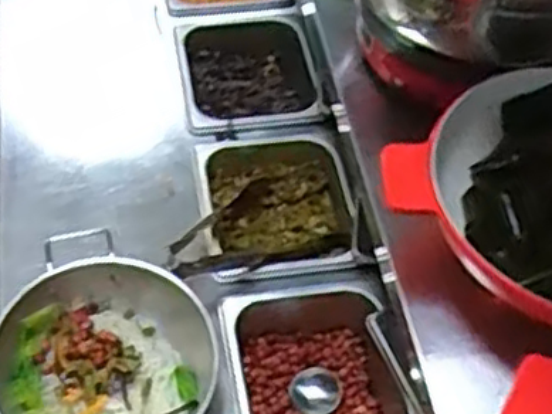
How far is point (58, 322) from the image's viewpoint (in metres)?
0.777

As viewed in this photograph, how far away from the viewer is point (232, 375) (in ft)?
2.613

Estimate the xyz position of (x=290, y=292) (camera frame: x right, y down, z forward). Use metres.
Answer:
(0.013, 0.082, 0.866)

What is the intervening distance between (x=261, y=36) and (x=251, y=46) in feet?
0.055

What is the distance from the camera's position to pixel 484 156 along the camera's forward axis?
66.3 centimetres

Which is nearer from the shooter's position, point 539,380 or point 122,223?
point 539,380

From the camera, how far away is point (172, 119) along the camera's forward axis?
148.0 cm

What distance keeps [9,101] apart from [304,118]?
0.523 m

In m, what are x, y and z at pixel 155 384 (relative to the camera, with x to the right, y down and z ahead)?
(-0.100, 0.148, 0.748)

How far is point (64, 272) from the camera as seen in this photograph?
29.99 inches

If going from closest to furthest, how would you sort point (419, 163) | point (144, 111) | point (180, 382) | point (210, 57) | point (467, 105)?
point (419, 163) → point (467, 105) → point (180, 382) → point (210, 57) → point (144, 111)

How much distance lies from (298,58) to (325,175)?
191mm

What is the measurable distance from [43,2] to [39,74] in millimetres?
128

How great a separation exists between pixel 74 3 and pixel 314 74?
0.368 metres

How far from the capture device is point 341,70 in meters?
0.834

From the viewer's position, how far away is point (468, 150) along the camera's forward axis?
65.7 centimetres

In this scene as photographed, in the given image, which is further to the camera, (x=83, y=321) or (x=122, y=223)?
(x=122, y=223)

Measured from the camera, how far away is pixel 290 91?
109.2 cm

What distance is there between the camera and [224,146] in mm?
956

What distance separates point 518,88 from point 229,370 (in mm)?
341

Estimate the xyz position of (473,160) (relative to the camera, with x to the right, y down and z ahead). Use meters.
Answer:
(0.142, -0.033, 0.658)

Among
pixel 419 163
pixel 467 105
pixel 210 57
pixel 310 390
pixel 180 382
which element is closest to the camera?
pixel 419 163

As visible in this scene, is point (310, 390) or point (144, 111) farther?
point (144, 111)
